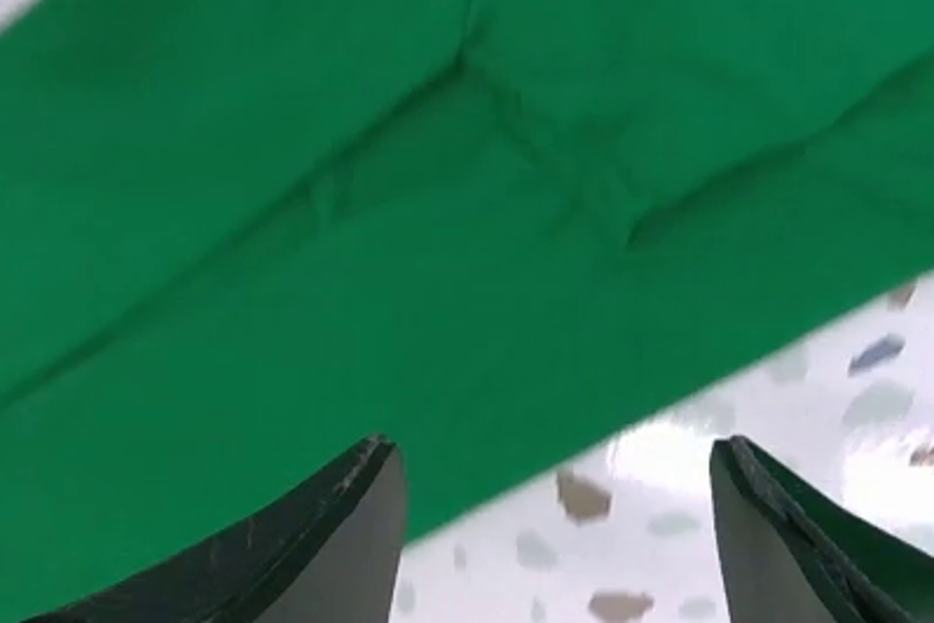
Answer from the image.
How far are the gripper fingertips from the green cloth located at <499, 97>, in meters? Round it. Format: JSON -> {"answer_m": 0.15}
